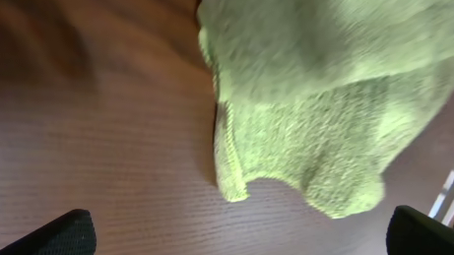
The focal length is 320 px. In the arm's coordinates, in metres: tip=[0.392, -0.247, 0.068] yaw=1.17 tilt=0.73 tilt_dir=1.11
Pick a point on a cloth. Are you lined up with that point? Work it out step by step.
Cloth: at (343, 31)
Going straight down, the gripper lands at: (124, 125)
Offset right in the picture ~ 0.075 m
Offset up in the picture ~ 0.041 m
Picture right, in the arm's axes = (cos(yaw), sin(yaw)) = (cos(1.17), sin(1.17)) = (0.390, 0.921)
Picture up, in the arm's axes = (-sin(yaw), cos(yaw)) = (-0.921, 0.390)
Move = offset right * picture right + offset up * picture up = 0.075 * (0.390, 0.921) + 0.041 * (-0.921, 0.390) = (-0.009, 0.085) m
New position = tip + move = (0.392, -0.247) + (-0.009, 0.085) = (0.383, -0.162) m
Length of the move = sqrt((-0.009)**2 + 0.085**2) = 0.085 m
Lined up (within 0.02 m)? 0.085 >= 0.02, so no
